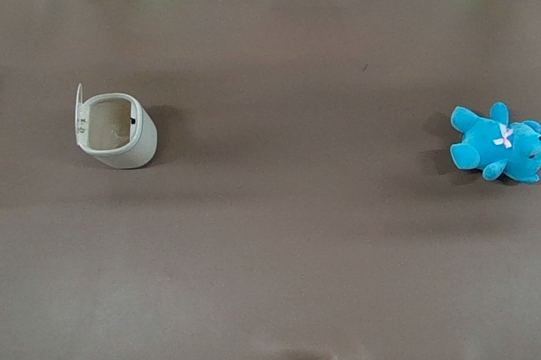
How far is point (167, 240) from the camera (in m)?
1.06
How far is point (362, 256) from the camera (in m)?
1.04
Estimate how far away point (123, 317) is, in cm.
100.5
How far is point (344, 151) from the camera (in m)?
1.12
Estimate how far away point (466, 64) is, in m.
1.20
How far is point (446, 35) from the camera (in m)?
1.22
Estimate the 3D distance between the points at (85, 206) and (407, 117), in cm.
74.7
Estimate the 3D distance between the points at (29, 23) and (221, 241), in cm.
74.9
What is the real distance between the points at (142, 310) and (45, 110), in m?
0.53
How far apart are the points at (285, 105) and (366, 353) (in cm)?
55.6
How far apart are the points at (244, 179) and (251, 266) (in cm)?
18.7
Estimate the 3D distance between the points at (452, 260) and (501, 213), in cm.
14.9
